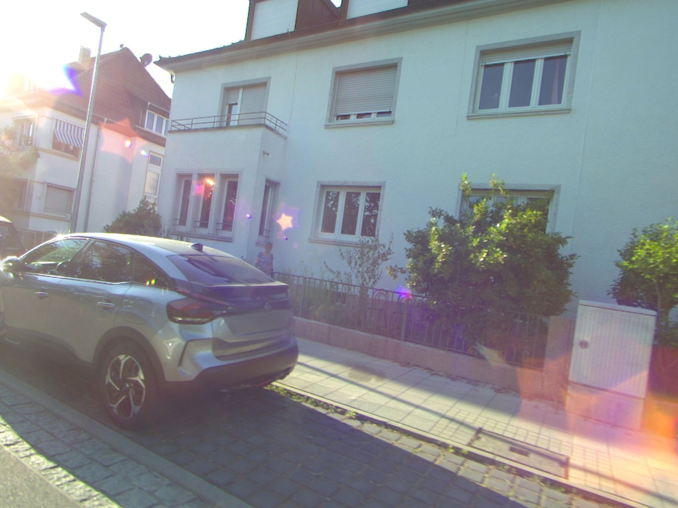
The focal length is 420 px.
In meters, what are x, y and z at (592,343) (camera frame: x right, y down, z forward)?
(3.06, 1.05, 5.16)

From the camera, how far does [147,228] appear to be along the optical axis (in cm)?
1071

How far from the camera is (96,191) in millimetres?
21886

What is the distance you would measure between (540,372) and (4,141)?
79.1ft

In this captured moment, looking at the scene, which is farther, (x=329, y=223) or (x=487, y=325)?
(x=329, y=223)

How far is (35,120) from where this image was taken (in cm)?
1961

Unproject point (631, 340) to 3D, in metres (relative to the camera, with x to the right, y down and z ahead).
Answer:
(3.40, 0.98, 4.97)

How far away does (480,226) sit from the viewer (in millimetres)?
7181

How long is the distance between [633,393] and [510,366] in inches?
55.2

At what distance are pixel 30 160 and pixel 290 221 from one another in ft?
50.5

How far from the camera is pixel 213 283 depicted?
11.1 feet

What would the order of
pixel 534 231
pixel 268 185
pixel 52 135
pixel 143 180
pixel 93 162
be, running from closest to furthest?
pixel 534 231, pixel 268 185, pixel 52 135, pixel 93 162, pixel 143 180

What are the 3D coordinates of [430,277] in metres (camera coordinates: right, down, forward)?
(1.44, 0.35, 6.62)

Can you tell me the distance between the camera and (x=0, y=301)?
13.7ft

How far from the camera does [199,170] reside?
12.3 m

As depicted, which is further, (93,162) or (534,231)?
(93,162)

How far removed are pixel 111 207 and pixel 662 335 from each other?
2426cm

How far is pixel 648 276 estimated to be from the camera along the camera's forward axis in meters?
5.74

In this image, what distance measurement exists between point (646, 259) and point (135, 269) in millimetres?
6040

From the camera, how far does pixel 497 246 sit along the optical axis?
6.12 meters

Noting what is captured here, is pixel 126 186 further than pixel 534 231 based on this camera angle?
Yes

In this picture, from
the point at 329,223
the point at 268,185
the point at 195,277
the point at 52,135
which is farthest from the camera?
the point at 52,135

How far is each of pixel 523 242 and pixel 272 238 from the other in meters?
7.37
